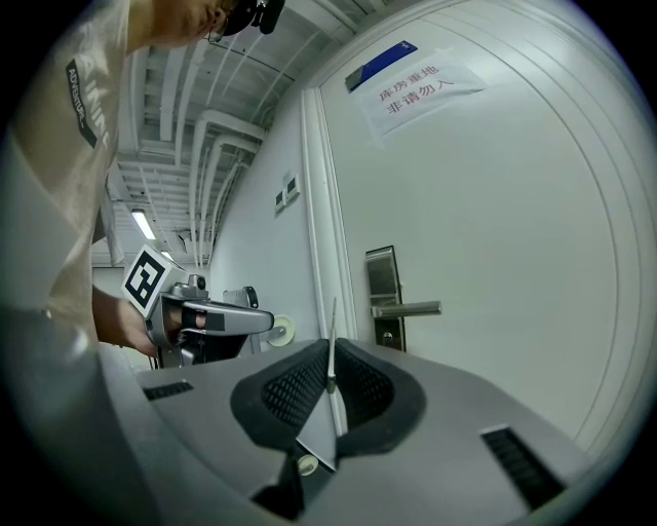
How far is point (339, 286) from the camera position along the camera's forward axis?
1.366 feet

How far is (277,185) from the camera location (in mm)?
727

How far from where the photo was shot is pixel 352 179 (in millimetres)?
396

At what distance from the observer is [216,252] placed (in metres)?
2.863

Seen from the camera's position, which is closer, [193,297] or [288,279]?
[193,297]

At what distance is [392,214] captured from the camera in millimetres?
318

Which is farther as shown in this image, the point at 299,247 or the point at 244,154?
the point at 244,154

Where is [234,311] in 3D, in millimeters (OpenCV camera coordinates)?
(-108, 56, 155)

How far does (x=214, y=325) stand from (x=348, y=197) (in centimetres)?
40.5

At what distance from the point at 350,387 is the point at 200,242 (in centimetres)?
400.6

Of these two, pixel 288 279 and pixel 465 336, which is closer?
pixel 465 336

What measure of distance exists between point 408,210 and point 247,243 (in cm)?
109.2

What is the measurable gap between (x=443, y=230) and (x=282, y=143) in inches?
35.99

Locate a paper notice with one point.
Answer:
[423,87]

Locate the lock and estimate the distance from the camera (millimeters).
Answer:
(385, 295), 316 millimeters

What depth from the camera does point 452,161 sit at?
0.220m

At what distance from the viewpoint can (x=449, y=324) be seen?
230 millimetres

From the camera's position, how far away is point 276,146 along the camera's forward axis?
790 mm

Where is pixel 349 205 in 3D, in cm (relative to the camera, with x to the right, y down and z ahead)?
(5.2, -15.1, 40.4)
